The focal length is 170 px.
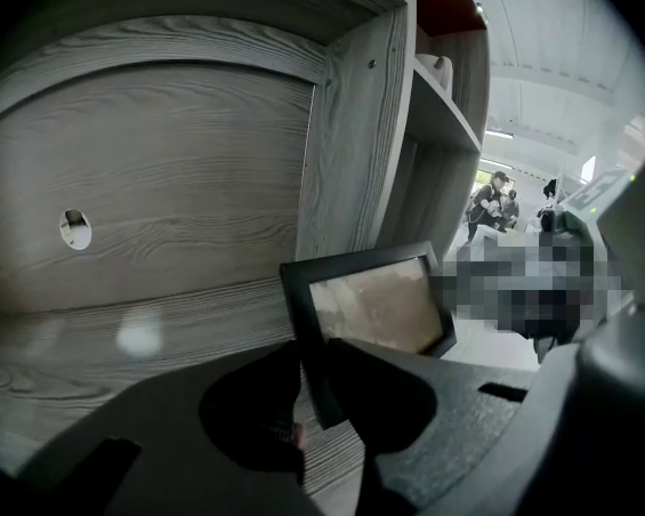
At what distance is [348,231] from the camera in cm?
16.3

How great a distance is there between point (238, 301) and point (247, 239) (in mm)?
85

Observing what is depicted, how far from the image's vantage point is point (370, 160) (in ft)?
0.415

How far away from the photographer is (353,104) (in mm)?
125

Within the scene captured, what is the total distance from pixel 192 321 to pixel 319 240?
0.597 feet

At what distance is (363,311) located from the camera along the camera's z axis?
0.121 metres

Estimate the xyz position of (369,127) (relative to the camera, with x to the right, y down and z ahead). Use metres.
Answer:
(0.040, -0.106, 0.119)

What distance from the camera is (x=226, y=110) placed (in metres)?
0.132

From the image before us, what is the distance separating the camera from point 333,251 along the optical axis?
18.8 cm

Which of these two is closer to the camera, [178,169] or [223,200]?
[178,169]

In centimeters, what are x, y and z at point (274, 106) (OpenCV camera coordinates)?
(-5.3, -17.5, 15.5)

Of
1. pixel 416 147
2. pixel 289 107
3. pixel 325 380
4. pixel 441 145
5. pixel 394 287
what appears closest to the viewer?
pixel 325 380

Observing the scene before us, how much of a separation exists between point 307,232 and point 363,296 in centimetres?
13.2

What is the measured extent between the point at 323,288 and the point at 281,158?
17.2 cm

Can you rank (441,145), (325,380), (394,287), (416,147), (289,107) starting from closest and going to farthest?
1. (325,380)
2. (394,287)
3. (289,107)
4. (441,145)
5. (416,147)

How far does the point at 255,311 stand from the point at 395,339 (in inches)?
6.40

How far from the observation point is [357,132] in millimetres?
130

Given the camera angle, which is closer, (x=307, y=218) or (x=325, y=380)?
(x=325, y=380)

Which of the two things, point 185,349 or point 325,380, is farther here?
point 185,349

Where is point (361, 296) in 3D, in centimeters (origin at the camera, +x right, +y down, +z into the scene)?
(2.8, 2.8, 12.2)

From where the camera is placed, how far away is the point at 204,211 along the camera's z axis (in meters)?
0.173

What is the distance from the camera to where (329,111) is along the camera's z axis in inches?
5.97

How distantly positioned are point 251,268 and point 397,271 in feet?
0.642
